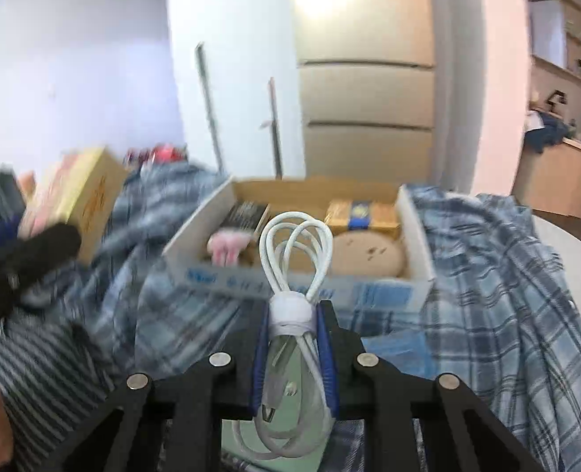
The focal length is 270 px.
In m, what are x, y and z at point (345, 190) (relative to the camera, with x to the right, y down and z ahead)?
(0.074, -0.061, 0.358)

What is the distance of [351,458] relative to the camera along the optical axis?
12.4 cm

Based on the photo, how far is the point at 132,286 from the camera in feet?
0.814

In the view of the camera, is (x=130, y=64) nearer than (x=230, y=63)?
No

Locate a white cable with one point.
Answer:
(295, 252)

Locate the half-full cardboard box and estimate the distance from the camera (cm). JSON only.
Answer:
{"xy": [299, 283], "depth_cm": 21.6}

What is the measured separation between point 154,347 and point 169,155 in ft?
9.999

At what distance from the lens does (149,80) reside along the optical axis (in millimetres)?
2611

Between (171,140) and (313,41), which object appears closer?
(313,41)

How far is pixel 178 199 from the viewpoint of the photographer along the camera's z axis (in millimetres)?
401

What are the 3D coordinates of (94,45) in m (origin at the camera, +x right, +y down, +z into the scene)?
(-2.034, -1.989, 1.747)

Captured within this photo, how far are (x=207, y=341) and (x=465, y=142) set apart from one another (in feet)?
4.618

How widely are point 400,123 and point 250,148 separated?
3.385 feet

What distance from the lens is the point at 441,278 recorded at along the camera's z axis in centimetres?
24.8

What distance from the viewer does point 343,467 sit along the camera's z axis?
0.387ft

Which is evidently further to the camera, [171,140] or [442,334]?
[171,140]

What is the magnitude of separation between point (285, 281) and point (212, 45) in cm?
176.8

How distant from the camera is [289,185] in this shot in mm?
373

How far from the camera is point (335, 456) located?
125mm
